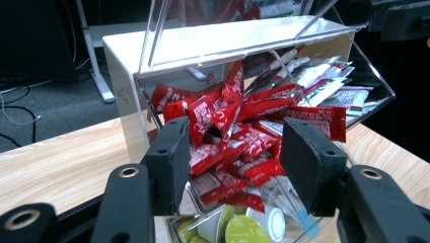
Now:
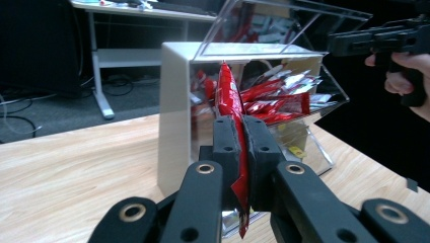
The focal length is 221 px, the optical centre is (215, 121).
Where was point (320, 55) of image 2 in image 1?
[353, 30]
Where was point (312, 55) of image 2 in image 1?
[341, 32]
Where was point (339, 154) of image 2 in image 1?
[365, 148]
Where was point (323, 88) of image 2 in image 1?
[355, 76]
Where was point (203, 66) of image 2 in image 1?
[160, 77]
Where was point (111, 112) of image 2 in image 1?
[111, 96]
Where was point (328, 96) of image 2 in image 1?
[364, 94]
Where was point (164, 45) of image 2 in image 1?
[104, 41]
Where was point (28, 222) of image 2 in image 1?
out of view
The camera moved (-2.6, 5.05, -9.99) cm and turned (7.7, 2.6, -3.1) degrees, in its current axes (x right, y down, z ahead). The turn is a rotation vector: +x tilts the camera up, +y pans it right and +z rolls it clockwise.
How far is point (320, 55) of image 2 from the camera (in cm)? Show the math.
In image 1: (353, 30)
Lens distortion: small
Corrected for the turn = (353, 30) rotated by (-7.7, -2.6, 3.1) degrees = (338, 72)
Shift in x = 338 - 320 = 18 px
Pixels from centre = 338 - 215 = 123 px
Depth = (focal length * move right - pixels from centre * move ahead) / shift = (221 * (-2.6) - 123 * (-9.99)) / 18 = (-574.6 - (-1228.77)) / 18 = 654.17 / 18 = 36.3 cm
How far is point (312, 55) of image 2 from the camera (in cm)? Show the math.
In image 1: (341, 32)
Lens distortion: small
Corrected for the turn = (341, 32) rotated by (-7.7, -2.6, 3.1) degrees = (327, 73)
Shift in y = 73 - 55 = 18 px
Pixels from centre = 73 - 121 = -48 px
Depth = (focal length * move down - pixels from centre * move ahead) / shift = (221 * 5.05 - (-48) * (-9.99)) / 18 = (1116.05 - 479.52) / 18 = 636.53 / 18 = 35.4 cm
